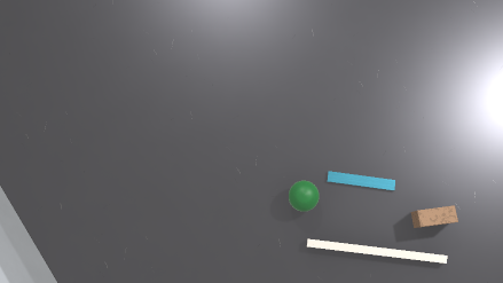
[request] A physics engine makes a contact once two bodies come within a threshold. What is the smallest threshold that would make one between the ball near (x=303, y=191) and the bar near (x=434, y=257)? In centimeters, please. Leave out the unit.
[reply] 3.7
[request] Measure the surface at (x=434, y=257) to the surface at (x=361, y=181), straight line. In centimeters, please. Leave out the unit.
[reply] 14.2
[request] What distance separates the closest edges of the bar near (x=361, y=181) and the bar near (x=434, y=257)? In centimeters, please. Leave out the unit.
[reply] 8.1
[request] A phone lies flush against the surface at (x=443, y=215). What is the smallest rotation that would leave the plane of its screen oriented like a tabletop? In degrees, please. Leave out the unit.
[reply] 0
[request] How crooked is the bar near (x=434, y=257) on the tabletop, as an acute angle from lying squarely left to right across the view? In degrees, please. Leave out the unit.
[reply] 7
